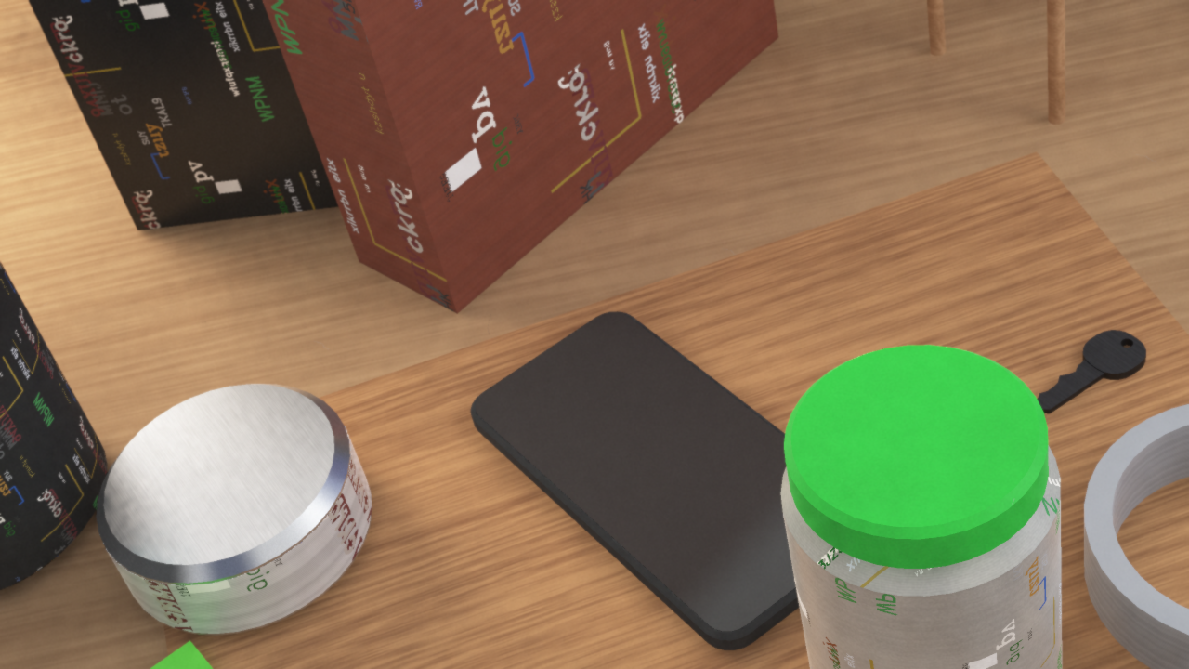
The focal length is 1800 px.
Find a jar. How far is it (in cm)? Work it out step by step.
Position in the image: (923, 516)
Endpoints: (782, 508), (1060, 506)
Size in pixels = √((1060 − 782)² + (508 − 506)²) = 278 px
True size ≈ 6.7 cm
Distance from the camera = focal length × true size / size in pixels = 1800 × 6.7 / 278 = 43.4 cm
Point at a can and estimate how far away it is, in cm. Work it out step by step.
Position in the image: (235, 508)
Endpoints: (117, 568), (354, 450)
Size in pixels = √((354 − 117)² + (568 − 450)²) = 265 px
True size ≈ 8.2 cm
Distance from the camera = focal length × true size / size in pixels = 1800 × 8.2 / 265 = 55.7 cm
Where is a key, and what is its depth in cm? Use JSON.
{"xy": [1097, 367], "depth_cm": 58.7}
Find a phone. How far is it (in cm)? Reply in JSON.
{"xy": [655, 471], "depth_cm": 58.3}
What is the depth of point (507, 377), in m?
0.627
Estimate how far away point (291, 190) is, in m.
0.722
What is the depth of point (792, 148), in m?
0.702
